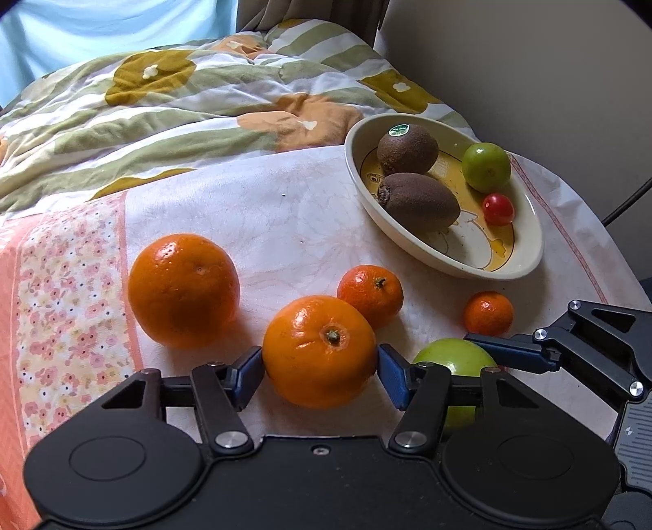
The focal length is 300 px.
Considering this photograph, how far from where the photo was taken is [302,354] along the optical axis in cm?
12.3

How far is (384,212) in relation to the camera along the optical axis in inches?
7.61

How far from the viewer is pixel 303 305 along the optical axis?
0.456 ft

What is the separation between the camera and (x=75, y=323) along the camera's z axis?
151mm

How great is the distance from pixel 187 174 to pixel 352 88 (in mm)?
595

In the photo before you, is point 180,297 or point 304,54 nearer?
point 180,297

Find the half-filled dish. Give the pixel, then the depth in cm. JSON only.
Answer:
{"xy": [526, 228], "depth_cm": 24.3}

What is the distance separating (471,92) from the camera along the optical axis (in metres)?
0.798

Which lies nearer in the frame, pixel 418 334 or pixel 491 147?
pixel 418 334

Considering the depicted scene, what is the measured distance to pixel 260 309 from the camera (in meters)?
0.183

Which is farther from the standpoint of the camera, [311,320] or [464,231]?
[464,231]

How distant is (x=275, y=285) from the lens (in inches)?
7.60

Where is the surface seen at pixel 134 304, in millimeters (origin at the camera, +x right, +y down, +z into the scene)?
(-90, 10, 127)

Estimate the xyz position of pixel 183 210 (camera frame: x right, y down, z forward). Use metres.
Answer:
(-0.104, -0.054, 0.209)

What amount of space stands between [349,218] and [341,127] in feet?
1.466

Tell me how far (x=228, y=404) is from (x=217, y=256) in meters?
0.087

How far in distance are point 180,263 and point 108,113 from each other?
70.0cm

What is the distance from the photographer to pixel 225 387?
9.9cm
